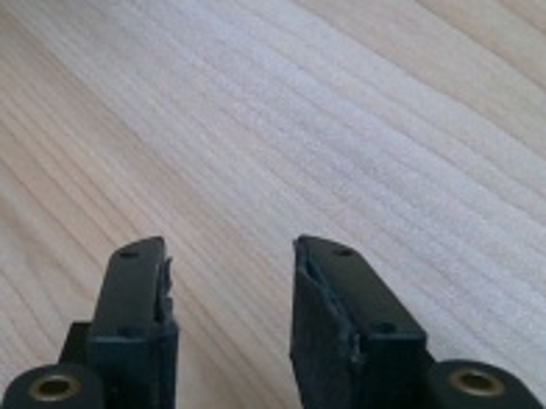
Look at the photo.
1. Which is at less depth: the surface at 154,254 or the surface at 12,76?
The surface at 154,254.
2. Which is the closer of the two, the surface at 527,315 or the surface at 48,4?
The surface at 527,315.
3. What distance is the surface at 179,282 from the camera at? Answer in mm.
About 139 mm.
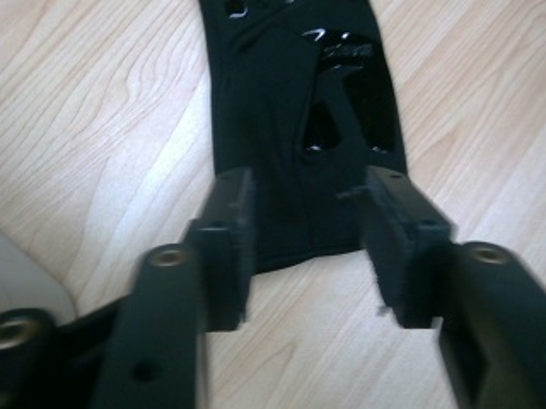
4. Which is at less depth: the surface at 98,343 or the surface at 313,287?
The surface at 98,343.
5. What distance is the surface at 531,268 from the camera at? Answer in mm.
About 188 mm.
